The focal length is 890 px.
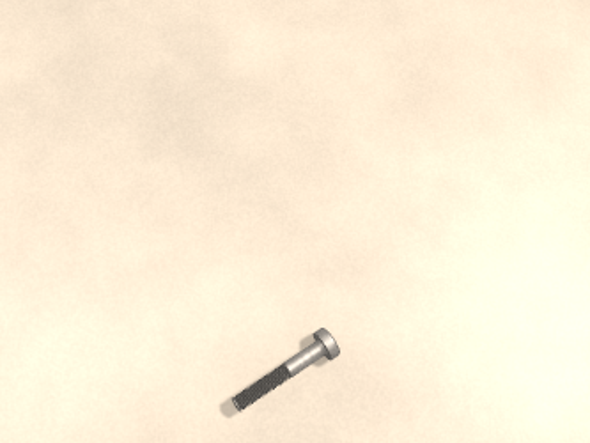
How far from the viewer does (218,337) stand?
0.214 meters

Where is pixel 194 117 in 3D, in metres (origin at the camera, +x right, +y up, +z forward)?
(-0.026, 0.027, 0.231)

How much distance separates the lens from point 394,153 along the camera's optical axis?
234 mm

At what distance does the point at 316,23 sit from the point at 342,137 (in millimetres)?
35

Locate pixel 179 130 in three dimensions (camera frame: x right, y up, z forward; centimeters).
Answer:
(-3.0, 2.4, 22.9)

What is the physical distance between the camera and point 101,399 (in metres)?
0.206

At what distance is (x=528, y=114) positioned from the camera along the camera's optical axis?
0.793 feet

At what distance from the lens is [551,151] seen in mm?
239

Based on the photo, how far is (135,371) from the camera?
0.209 m

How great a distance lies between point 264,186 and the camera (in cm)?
22.7

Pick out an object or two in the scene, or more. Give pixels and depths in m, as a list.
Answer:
- bolt (289, 369): 0.207 m

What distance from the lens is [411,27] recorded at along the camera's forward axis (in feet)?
0.809
